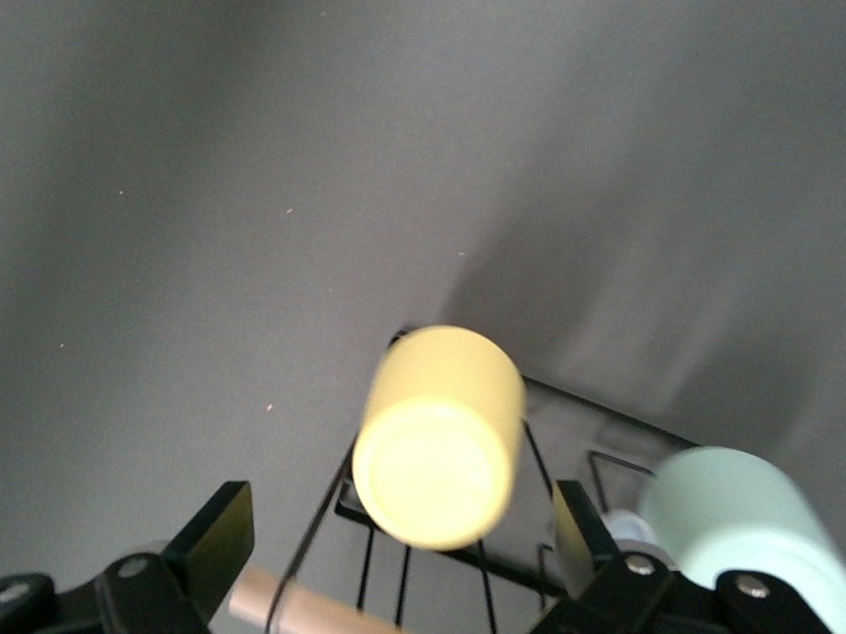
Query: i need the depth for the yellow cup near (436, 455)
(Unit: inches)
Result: 7.1 inches
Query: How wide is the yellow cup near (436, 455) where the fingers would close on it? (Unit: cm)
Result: 5.8 centimetres
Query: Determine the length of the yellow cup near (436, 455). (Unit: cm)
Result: 8.8 centimetres
